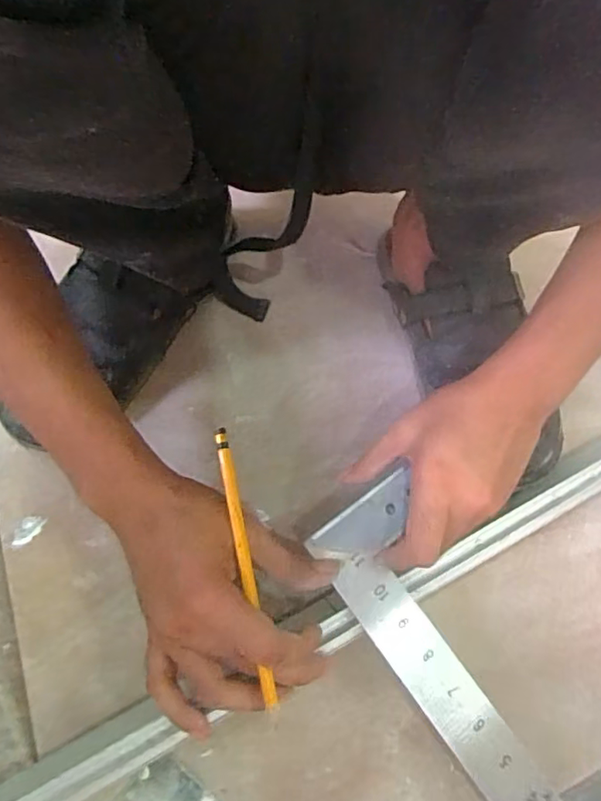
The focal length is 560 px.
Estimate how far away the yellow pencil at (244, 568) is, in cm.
33.4
